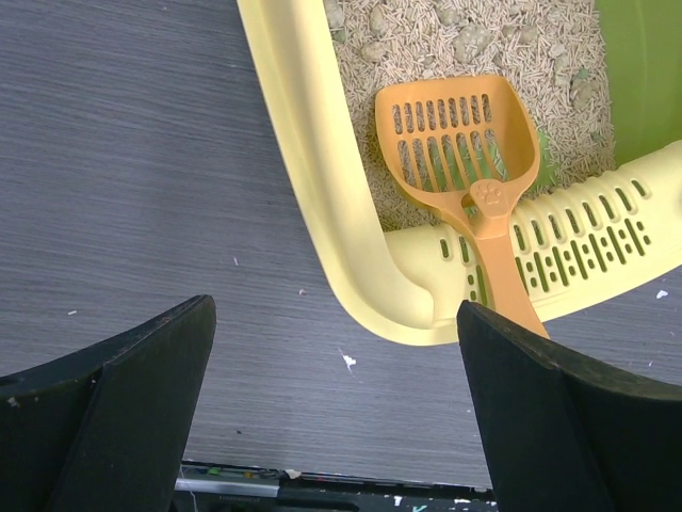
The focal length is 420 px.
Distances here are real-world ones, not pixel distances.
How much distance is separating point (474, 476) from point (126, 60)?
43.9cm

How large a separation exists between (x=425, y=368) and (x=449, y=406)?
4.0 centimetres

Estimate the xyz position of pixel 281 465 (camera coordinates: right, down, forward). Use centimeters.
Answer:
(-4.9, 17.2, 34.3)

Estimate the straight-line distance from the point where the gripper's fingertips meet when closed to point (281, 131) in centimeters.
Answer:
13.0

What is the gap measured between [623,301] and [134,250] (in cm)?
40.8

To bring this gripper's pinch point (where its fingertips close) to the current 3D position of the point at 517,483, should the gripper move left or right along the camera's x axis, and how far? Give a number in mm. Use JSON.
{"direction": "right", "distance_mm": 45}

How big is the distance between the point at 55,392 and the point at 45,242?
0.305m

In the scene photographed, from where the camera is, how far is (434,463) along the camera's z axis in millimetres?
355

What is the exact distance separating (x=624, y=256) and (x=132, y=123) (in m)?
0.350

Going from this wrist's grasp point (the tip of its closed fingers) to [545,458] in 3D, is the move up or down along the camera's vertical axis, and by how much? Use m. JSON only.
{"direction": "down", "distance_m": 0.025}

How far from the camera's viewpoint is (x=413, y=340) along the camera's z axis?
257 mm

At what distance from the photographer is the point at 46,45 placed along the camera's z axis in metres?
0.299

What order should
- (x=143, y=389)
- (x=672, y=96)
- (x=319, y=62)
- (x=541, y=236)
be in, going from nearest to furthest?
(x=143, y=389) → (x=319, y=62) → (x=541, y=236) → (x=672, y=96)

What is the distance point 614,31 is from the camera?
1.049ft

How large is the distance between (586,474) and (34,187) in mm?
370

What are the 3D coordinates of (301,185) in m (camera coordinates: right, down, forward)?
(-0.023, -0.042, 0.242)

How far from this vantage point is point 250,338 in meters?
0.331

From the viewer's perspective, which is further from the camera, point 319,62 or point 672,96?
point 672,96

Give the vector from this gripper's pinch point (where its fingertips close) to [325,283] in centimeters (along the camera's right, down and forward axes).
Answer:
(-1.0, 0.3, 18.3)

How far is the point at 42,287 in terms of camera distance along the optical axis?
1.028 ft

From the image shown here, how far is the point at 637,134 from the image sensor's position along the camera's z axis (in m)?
0.326

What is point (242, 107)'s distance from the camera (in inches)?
12.43

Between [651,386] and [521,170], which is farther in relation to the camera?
[521,170]

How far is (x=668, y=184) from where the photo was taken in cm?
25.5

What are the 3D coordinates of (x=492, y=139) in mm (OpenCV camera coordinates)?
(115, -90, 316)

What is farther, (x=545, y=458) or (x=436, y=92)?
(x=436, y=92)

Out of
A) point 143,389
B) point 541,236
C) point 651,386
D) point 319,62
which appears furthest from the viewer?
point 541,236
